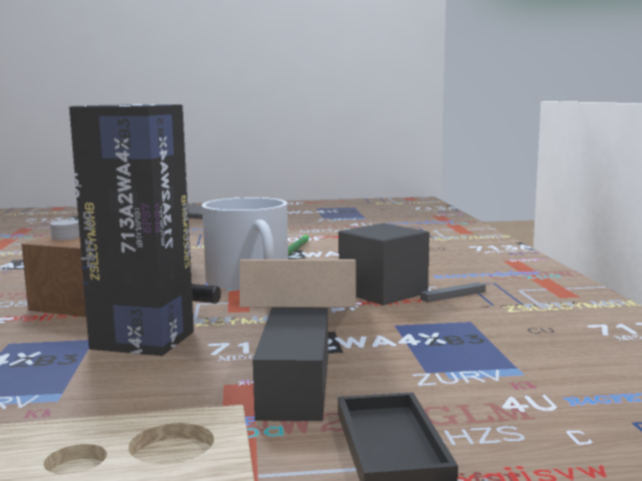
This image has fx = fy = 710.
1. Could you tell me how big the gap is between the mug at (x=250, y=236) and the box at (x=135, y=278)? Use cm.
approx. 10.9 cm
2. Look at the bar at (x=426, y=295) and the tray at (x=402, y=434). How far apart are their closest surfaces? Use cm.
approx. 22.5 cm
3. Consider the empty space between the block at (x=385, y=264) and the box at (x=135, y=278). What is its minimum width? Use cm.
approx. 16.4 cm
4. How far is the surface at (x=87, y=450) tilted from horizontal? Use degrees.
approx. 90 deg
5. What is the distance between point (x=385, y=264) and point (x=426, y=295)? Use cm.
approx. 5.1 cm
